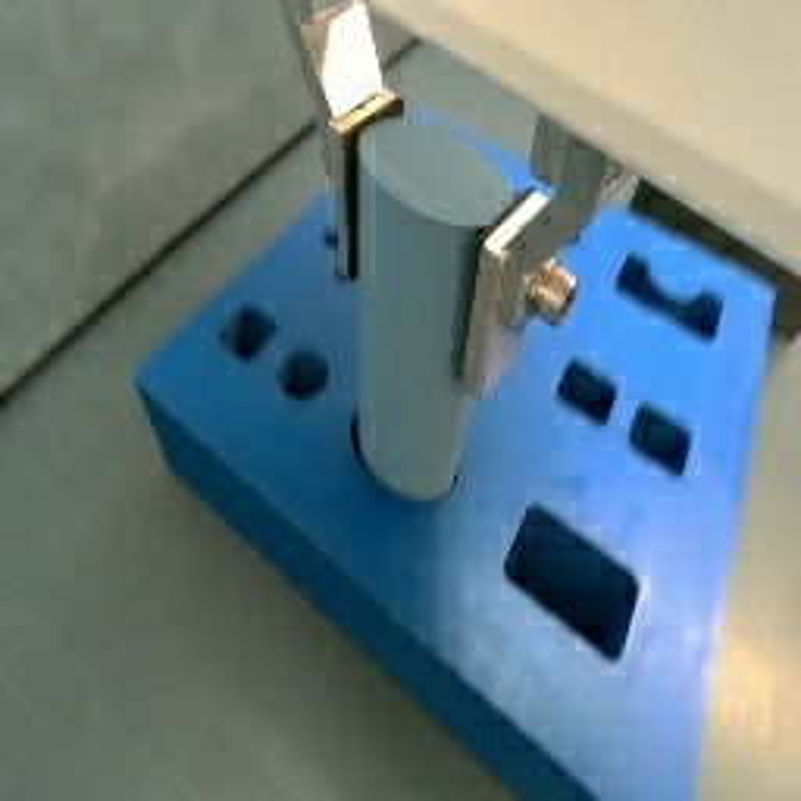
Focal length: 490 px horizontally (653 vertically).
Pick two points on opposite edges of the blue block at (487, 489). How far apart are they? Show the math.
True span ≈ 24.2 cm
Opposite edges: (161, 436), (735, 530)
Span in pixels = √((735 - 161)² + (530 - 436)²) = 582 px
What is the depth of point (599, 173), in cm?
9.3
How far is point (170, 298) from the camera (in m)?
0.305
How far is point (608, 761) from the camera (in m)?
0.146
